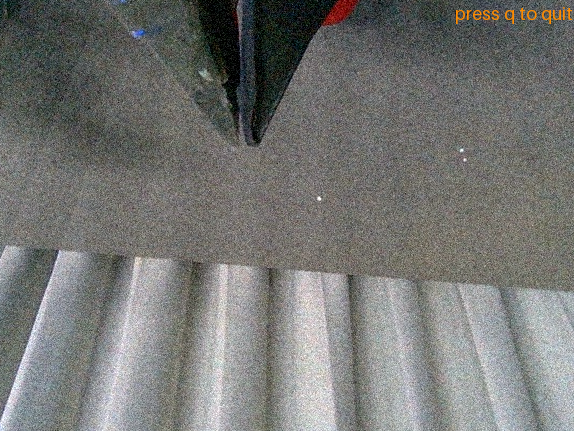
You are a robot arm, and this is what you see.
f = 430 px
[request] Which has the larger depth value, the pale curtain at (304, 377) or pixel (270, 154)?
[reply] pale curtain at (304, 377)
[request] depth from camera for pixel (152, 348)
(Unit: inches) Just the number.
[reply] 23.6
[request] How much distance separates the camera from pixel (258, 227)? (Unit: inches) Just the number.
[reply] 23.9
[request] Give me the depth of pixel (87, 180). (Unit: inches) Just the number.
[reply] 20.2
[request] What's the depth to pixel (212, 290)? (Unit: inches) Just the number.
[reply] 27.1
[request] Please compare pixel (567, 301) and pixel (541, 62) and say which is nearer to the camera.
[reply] pixel (541, 62)
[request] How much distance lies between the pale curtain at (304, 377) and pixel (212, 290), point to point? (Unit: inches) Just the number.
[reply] 7.9
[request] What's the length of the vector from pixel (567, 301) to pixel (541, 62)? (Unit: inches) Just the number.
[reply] 21.2
